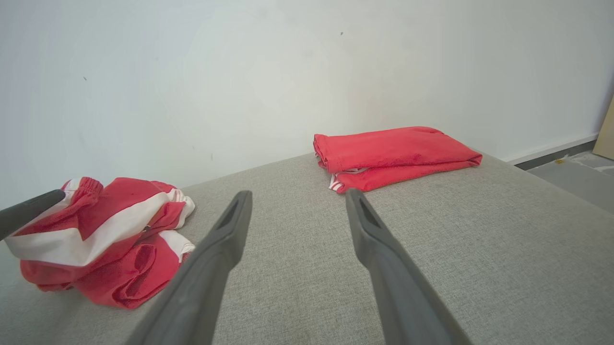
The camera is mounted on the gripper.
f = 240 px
* **sensor-to-point <397, 45> distance:** 54.1 cm
* **farther item, point <242, 65> vs point <266, 235>:** point <242, 65>
* **Euclidean distance point <266, 235> to point <242, 65>:** 42.5 cm
* **distant one of point <90, 90>, point <338, 162>:** point <90, 90>
